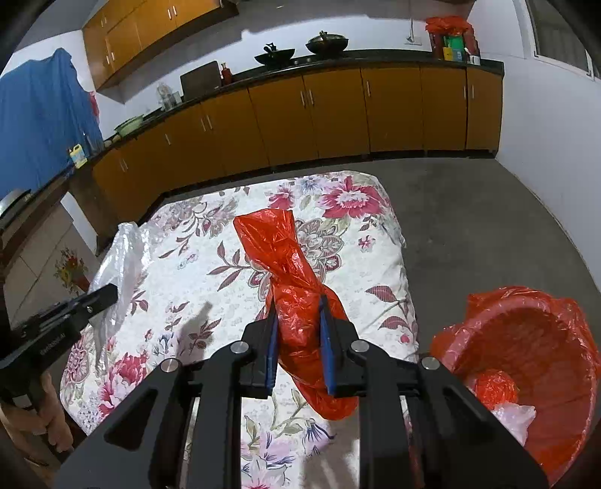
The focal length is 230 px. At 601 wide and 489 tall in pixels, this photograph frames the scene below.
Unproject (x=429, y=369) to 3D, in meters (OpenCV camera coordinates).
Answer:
(0.045, 0.043, 0.063)

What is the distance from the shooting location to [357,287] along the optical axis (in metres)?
0.25

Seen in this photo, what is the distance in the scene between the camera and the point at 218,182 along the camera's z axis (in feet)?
6.00

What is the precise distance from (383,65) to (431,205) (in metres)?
0.95

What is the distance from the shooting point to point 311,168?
166.6 cm

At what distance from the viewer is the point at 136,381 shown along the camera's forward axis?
20.2 centimetres

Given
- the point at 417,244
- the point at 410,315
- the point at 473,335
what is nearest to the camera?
the point at 473,335

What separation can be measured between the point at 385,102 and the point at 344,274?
148.9 centimetres

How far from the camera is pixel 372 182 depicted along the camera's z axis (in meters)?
0.42

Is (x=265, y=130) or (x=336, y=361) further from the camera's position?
(x=265, y=130)

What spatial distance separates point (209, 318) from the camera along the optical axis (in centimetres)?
26.3

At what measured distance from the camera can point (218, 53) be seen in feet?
4.82

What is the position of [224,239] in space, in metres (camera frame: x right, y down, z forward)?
(-0.127, -0.009, 0.377)

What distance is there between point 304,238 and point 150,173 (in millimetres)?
2072

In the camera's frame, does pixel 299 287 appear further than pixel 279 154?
No

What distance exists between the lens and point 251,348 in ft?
0.25

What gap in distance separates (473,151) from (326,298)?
2.08m

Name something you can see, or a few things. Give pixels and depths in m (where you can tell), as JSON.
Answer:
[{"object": "red bin", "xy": [545, 361]}, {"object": "orange-red bag", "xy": [297, 286], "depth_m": 0.119}]
